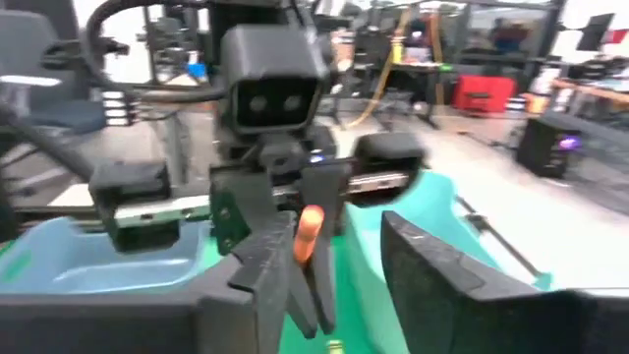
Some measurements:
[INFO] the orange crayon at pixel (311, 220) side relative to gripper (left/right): Left
